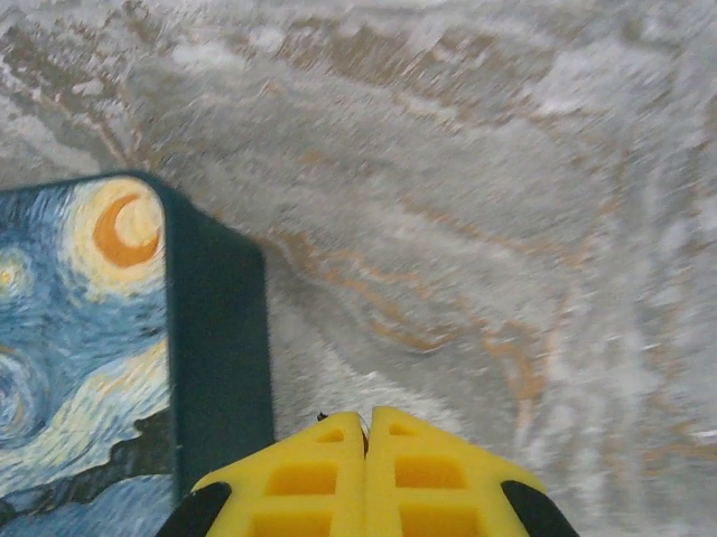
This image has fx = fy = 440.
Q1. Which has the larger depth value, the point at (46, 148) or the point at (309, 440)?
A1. point at (46, 148)

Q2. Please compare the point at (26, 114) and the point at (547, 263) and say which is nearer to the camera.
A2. point at (547, 263)

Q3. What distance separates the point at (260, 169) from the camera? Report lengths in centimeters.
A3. 19.5

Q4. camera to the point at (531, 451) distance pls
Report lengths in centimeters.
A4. 16.2

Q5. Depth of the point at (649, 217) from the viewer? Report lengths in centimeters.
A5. 16.9

